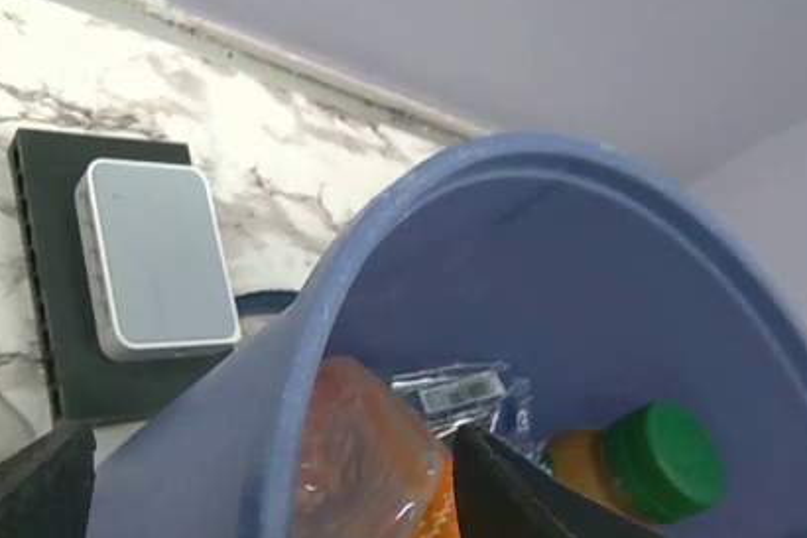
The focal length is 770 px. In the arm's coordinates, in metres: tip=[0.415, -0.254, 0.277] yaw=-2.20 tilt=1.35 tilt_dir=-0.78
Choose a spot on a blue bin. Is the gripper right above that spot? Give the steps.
Blue bin: at (530, 251)
Spot straight below the gripper: (272, 442)
Offset right in the picture ≈ 0.106 m
Offset up in the picture ≈ 0.088 m
Picture right, in the arm's axes = (cos(yaw), sin(yaw)) = (cos(-2.20), sin(-2.20)) = (-0.589, -0.808)
Picture up, in the arm's axes = (-sin(yaw), cos(yaw)) = (0.808, -0.589)
Move = offset right × picture right + offset up × picture up = 0.106 × (-0.589, -0.808) + 0.088 × (0.808, -0.589) = (0.009, -0.137) m
Goal = tip + move = (0.415, -0.254) + (0.009, -0.137) = (0.424, -0.391) m
Distance to move = √(0.009² + (-0.137)²) = 0.137 m
Lined up (within 0.02 m)? 0.137 ≥ 0.02, so no
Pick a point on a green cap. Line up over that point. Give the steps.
Green cap: at (666, 464)
Spot straight below the gripper: (272, 442)
Offset right in the picture ≈ 0.168 m
Offset up in the picture ≈ 0.027 m (measured in the arm's xy plane; from this camera angle, the point appears below the landing spot)
Picture right, in the arm's axes = (cos(yaw), sin(yaw)) = (cos(-2.20), sin(-2.20)) = (-0.589, -0.808)
Picture up, in the arm's axes = (-sin(yaw), cos(yaw)) = (0.808, -0.589)
Move = offset right × picture right + offset up × picture up = 0.168 × (-0.589, -0.808) + 0.027 × (0.808, -0.589) = (-0.077, -0.152) m
Goal = tip + move = (0.415, -0.254) + (-0.077, -0.152) = (0.338, -0.406) m
Distance to move = √((-0.077)² + (-0.152)²) = 0.170 m
Already lined up (within 0.02 m)? 0.170 ≥ 0.02, so no
